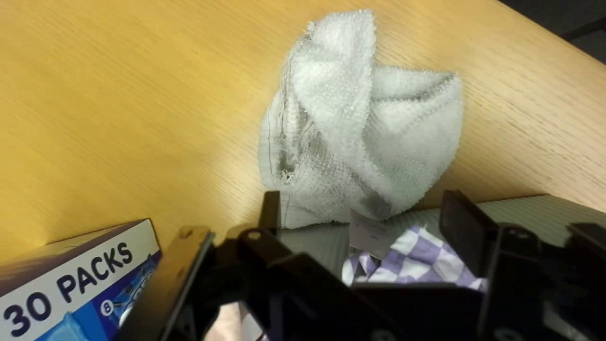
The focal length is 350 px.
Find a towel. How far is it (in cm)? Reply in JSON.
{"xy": [331, 119], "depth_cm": 26.5}
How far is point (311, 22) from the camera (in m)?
0.346
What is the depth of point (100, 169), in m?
0.417
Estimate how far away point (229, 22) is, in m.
0.361
